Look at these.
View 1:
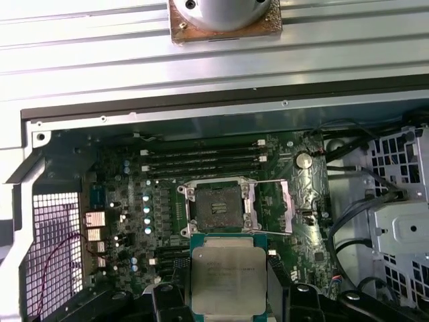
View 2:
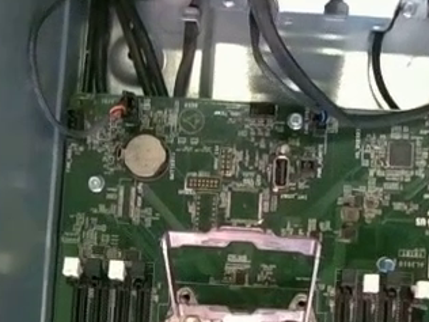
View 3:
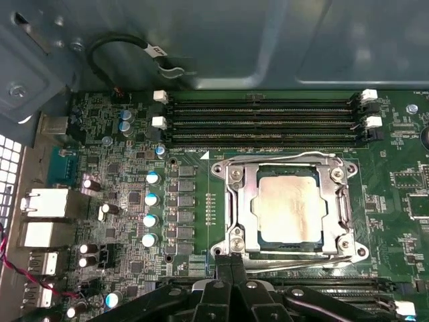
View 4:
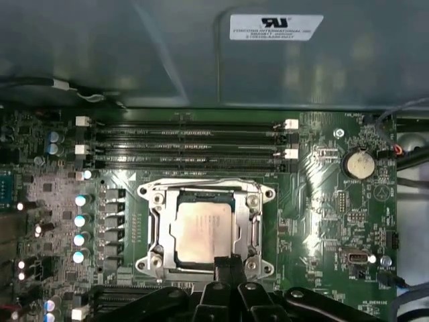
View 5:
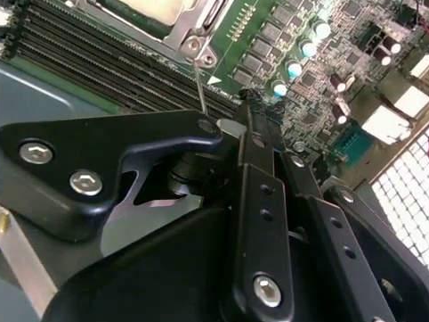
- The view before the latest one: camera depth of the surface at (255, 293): 106 mm
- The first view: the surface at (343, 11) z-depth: 377 mm
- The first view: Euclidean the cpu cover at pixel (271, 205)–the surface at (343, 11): 295 mm
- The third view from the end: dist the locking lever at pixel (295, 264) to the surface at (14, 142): 185 mm
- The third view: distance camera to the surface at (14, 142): 150 mm
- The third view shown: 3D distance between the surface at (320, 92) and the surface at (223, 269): 147 mm
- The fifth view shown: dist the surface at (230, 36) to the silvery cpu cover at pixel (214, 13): 16 mm
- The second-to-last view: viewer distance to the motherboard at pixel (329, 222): 197 mm
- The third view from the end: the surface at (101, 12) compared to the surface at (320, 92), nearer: The surface at (101, 12)
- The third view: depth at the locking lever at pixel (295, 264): 170 mm
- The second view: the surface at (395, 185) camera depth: 254 mm
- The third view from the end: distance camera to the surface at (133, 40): 153 mm
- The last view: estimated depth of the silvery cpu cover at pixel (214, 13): 186 mm
